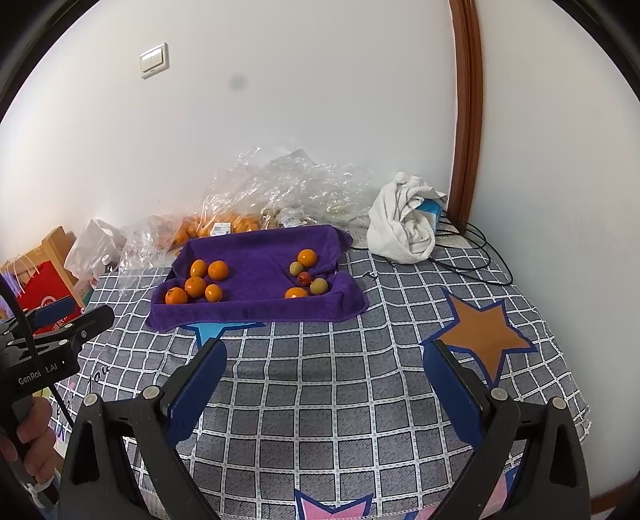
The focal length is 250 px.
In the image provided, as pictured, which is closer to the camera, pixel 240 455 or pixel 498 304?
pixel 240 455

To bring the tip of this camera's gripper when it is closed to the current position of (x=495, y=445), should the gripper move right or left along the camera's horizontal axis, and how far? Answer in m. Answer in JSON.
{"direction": "right", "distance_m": 0.045}

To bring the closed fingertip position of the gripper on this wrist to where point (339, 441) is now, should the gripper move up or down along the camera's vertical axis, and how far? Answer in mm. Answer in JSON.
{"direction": "down", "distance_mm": 146}

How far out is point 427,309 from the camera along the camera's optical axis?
358 millimetres

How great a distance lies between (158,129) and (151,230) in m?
0.288

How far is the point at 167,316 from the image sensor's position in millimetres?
346

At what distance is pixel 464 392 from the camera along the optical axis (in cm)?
6.9

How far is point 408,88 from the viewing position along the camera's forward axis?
46.6 centimetres

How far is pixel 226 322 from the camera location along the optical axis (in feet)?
1.188

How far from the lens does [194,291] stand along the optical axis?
390 mm

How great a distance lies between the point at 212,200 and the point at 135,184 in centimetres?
30.2

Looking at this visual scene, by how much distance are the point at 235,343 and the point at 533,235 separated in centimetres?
59.0

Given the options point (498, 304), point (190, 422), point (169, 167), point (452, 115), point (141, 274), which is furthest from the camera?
point (169, 167)

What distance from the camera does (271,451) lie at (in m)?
0.213

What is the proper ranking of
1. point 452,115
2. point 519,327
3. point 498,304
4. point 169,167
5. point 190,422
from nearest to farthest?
point 190,422 < point 519,327 < point 498,304 < point 452,115 < point 169,167

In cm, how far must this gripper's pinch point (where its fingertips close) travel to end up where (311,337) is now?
21.8

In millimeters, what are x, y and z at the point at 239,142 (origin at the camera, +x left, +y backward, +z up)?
(217, -532, 329)

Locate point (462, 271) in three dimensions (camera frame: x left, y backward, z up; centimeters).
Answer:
(-26.6, -42.6, 0.1)

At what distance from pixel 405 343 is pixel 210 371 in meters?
0.278

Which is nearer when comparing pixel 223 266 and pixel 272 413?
pixel 272 413

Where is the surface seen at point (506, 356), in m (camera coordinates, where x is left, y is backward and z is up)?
(-0.259, -0.268, -0.120)

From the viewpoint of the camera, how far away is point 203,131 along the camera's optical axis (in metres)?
0.499

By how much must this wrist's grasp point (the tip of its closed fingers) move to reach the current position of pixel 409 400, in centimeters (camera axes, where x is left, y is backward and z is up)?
(-9.5, -11.5, -11.1)

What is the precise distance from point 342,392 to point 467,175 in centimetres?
63.3

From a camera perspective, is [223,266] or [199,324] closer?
[199,324]

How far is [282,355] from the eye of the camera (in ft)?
1.038

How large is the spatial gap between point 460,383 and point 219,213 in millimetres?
622
